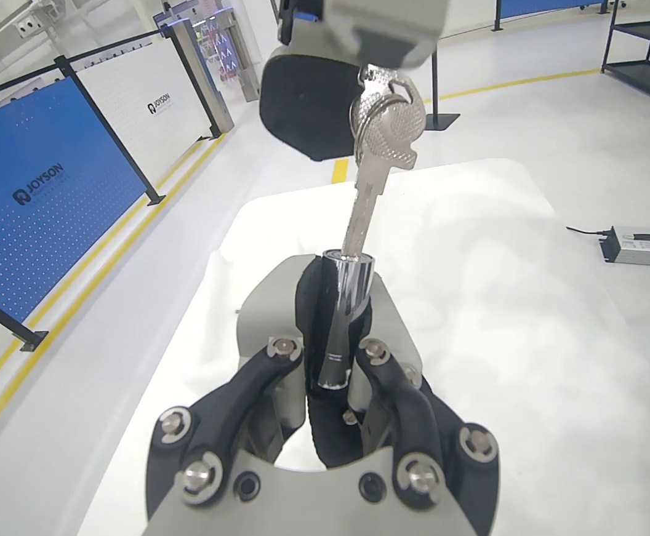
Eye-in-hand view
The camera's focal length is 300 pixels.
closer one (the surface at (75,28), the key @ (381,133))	the key @ (381,133)
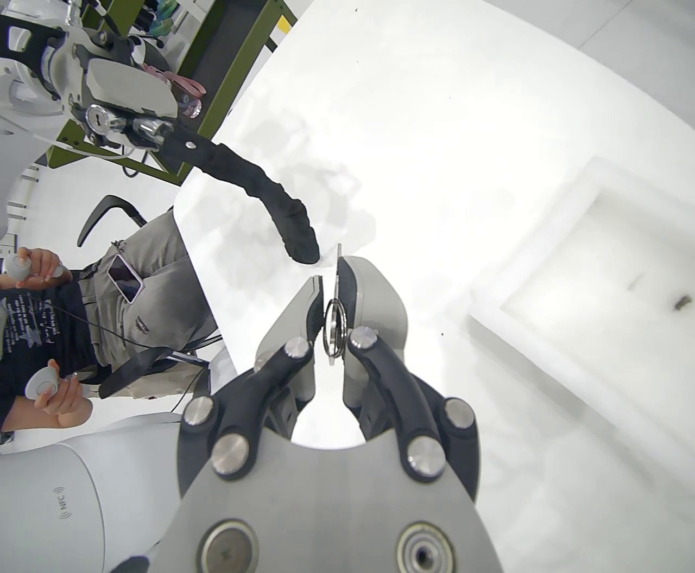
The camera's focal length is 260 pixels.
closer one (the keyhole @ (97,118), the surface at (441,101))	the keyhole @ (97,118)
